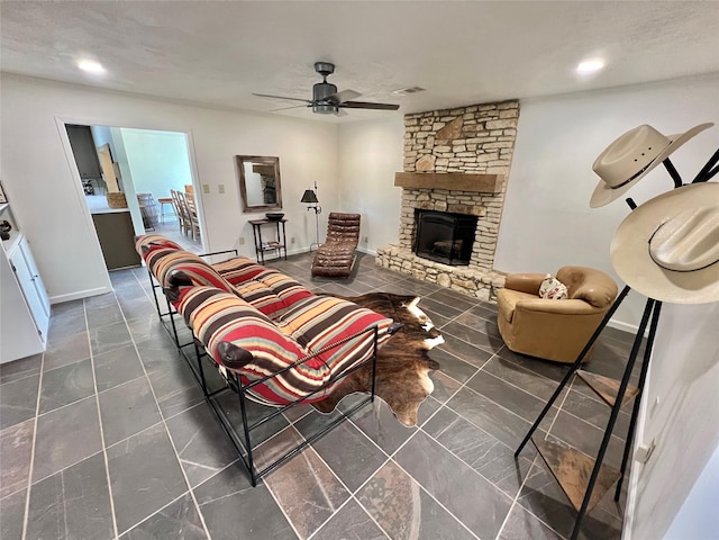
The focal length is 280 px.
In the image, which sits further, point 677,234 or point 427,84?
point 427,84

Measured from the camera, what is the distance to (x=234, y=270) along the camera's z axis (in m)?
2.88

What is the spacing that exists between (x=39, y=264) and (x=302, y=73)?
11.9 ft

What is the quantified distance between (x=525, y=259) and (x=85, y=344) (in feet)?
15.7

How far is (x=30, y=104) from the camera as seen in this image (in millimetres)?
2875

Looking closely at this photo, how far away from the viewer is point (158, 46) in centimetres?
205

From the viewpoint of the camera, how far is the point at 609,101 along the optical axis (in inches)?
109

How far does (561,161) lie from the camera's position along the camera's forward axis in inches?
124

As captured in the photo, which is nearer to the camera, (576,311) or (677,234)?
(677,234)

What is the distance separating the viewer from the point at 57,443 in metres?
1.66

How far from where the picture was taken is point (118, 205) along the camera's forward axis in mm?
4328

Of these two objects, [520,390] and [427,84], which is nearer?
[520,390]

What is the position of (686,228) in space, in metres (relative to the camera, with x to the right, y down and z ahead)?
(0.85, -0.11, 0.74)

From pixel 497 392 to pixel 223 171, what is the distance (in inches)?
177

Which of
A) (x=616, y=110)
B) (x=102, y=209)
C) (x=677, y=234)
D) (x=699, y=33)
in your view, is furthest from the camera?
(x=102, y=209)

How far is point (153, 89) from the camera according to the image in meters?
3.20

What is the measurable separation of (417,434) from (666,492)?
1.10m

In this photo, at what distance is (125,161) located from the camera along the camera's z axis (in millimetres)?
4336

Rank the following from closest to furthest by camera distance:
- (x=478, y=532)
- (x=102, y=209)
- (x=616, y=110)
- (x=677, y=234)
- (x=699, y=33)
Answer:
(x=677, y=234) → (x=478, y=532) → (x=699, y=33) → (x=616, y=110) → (x=102, y=209)

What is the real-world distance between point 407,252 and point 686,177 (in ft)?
10.2

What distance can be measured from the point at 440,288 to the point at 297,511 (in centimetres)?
313

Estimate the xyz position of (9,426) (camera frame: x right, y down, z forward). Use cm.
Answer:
(-217, 97, 176)

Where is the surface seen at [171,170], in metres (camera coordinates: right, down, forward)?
(-5.41, -2.86, 8.16)
